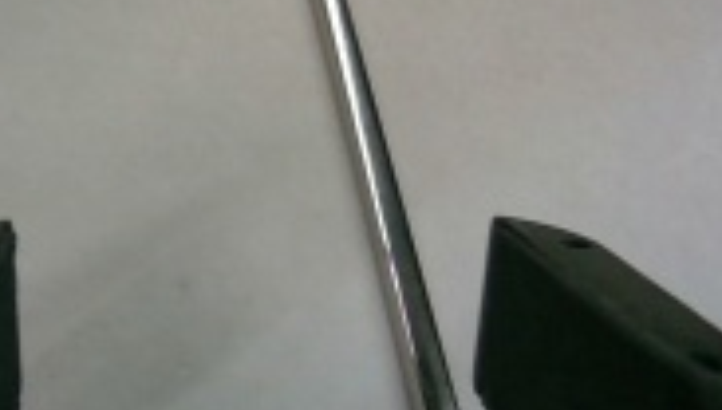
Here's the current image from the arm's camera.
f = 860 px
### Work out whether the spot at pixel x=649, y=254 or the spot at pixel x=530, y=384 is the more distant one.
the spot at pixel x=649, y=254

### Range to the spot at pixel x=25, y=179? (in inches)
around 5.3 in

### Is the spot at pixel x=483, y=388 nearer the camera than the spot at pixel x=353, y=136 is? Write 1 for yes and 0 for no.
1

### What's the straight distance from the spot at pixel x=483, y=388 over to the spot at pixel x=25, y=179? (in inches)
around 3.1 in

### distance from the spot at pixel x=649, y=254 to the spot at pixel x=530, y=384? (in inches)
around 3.2 in

